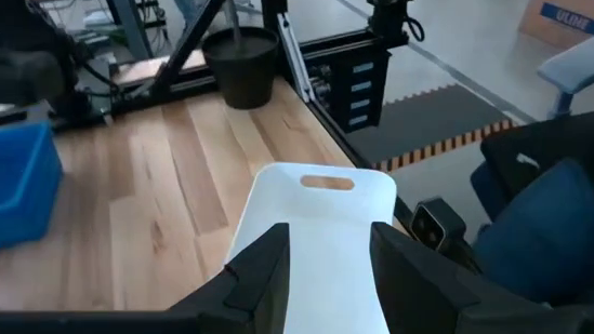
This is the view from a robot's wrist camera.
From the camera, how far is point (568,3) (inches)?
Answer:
89
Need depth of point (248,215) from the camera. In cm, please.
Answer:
33
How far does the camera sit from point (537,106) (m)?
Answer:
1.91
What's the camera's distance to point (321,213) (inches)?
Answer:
16
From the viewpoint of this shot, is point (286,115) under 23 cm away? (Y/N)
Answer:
N
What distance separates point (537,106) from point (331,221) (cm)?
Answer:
202
